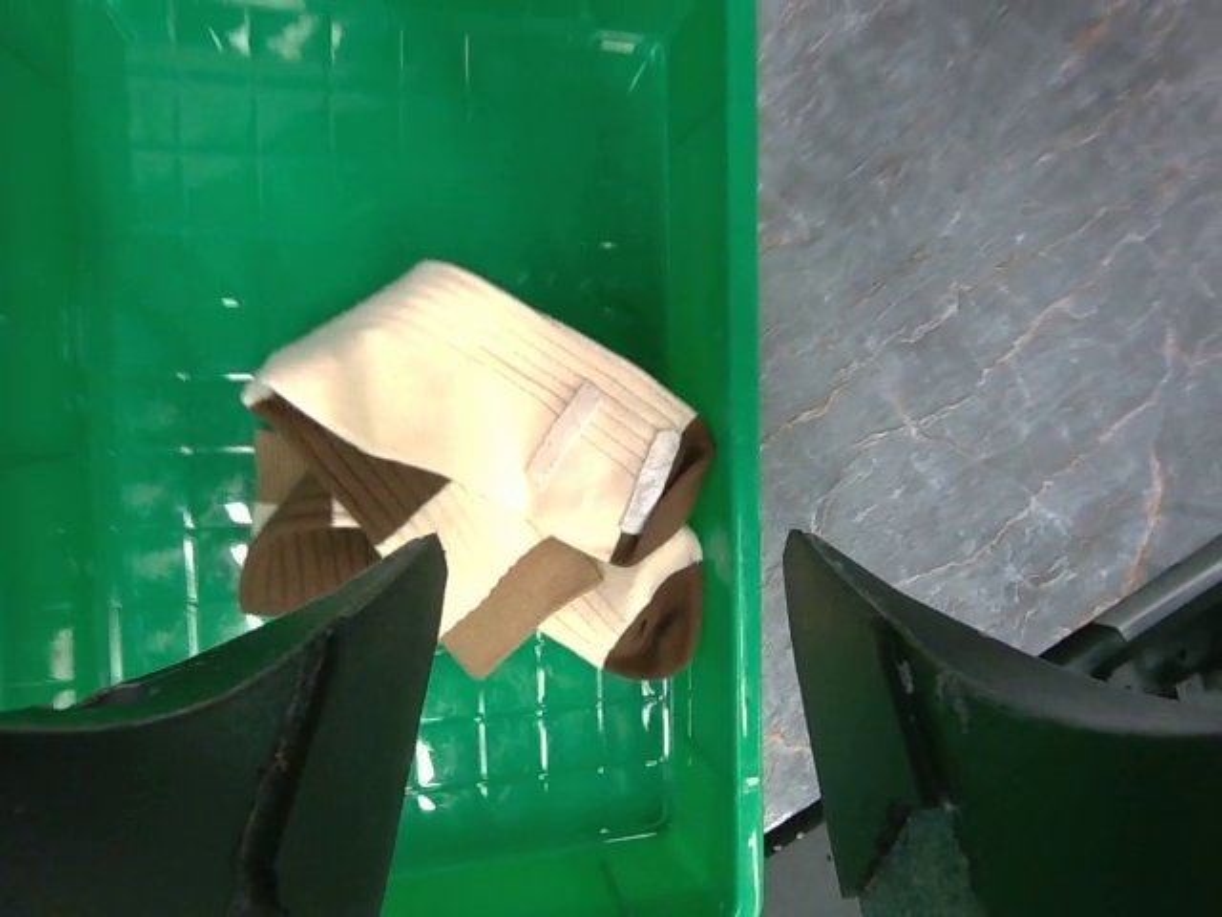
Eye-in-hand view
Taking depth into account, the tan-and-brown sock at (443,377) and the green tray at (226,167) are 11.7 centimetres apart.
The real-world length of the tan-and-brown sock at (443,377) comes to approximately 14.2 centimetres.
From the image, the width of the tan-and-brown sock at (443,377) is estimated at 6.9 centimetres.
